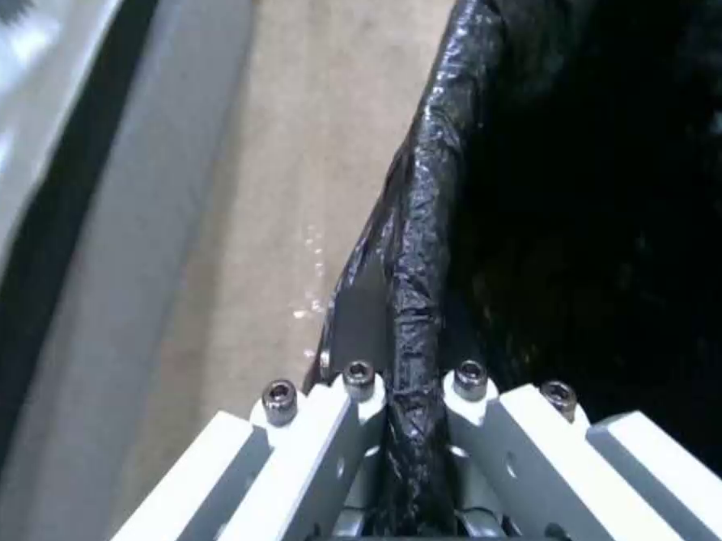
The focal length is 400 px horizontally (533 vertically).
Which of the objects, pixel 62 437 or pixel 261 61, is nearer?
pixel 62 437

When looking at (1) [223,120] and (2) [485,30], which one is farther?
(1) [223,120]

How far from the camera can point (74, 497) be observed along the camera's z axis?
382 mm

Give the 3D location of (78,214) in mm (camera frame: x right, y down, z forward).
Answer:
(-248, -37, 343)

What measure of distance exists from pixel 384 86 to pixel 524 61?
54.0cm

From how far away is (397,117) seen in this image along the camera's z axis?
0.63 meters

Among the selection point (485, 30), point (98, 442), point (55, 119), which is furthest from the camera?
point (98, 442)

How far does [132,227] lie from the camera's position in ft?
1.48

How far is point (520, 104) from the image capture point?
16.5 cm

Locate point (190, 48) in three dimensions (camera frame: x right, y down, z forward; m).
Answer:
(-0.244, -0.239, 0.564)

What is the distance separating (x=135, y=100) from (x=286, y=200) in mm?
220

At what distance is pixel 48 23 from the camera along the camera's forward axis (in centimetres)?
27.2

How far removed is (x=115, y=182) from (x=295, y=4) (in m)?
0.55

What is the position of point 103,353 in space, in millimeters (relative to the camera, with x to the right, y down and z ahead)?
(-273, 66, 414)

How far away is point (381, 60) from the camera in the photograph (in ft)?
2.29

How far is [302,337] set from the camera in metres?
0.50

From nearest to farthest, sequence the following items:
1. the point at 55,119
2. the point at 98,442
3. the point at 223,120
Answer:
the point at 55,119 < the point at 98,442 < the point at 223,120

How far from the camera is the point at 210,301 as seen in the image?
54.1 centimetres

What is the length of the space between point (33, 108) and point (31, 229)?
67mm

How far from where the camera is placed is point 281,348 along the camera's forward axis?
497mm

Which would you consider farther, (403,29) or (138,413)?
(403,29)

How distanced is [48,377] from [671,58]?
47.0cm

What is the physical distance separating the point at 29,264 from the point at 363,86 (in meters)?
0.52
